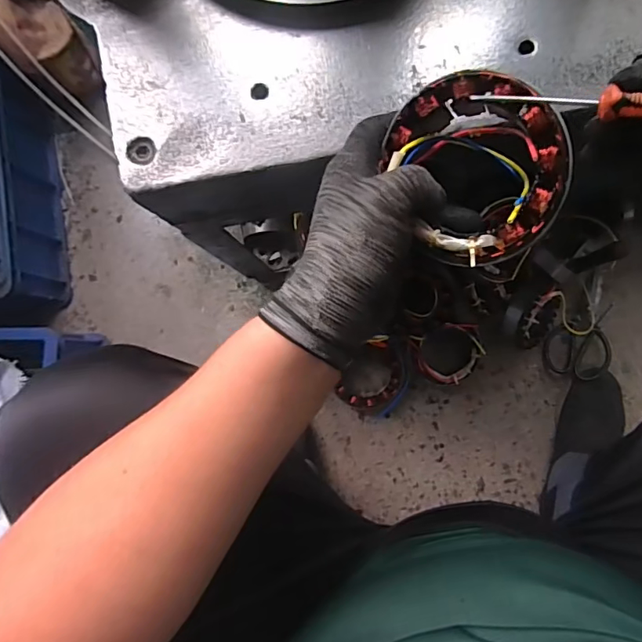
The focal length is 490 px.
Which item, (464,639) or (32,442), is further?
(32,442)

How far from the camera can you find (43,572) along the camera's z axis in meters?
0.274

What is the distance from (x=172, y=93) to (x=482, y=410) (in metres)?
0.650

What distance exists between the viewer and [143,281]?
87.1cm

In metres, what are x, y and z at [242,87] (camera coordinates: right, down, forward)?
(-0.059, -0.189, 0.397)

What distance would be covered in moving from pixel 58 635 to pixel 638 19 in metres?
0.576

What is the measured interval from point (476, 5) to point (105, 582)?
47.1 centimetres

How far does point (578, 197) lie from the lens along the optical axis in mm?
713

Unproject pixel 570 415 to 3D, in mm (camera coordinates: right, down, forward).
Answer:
(414, 154, 762)

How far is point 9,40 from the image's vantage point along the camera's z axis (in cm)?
74.8

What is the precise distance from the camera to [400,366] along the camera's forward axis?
0.780 metres

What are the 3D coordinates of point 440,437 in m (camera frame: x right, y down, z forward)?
(0.206, 0.192, 0.809)

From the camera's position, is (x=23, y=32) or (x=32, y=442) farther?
(x=23, y=32)

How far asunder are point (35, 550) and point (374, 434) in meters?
0.586

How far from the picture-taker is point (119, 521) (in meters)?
0.277

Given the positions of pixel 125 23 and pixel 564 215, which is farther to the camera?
pixel 564 215

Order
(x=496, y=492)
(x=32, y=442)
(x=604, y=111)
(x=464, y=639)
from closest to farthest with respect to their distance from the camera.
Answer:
(x=604, y=111) < (x=464, y=639) < (x=32, y=442) < (x=496, y=492)

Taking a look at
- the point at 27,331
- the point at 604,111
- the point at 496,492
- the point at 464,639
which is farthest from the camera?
the point at 496,492

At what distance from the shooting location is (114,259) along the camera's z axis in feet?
2.886

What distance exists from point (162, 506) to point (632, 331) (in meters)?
0.831

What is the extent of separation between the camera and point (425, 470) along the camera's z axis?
0.806 metres

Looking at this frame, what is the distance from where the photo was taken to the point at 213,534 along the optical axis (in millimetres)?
300

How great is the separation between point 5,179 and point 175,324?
304 mm
